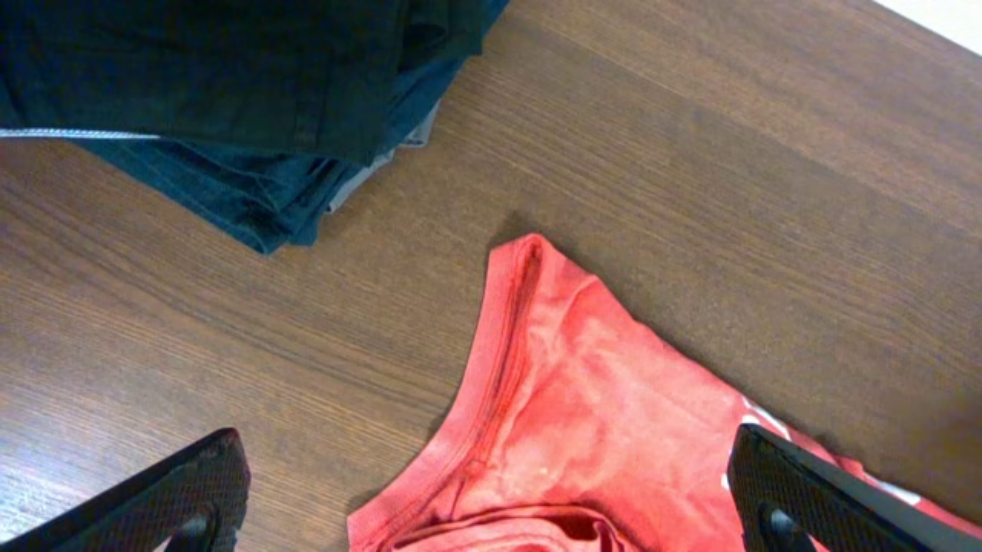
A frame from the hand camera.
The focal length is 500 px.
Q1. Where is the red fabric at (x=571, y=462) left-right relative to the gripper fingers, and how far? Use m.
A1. Something like 0.05 meters to the right.

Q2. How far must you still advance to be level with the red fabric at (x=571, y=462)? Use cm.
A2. It's 15 centimeters.

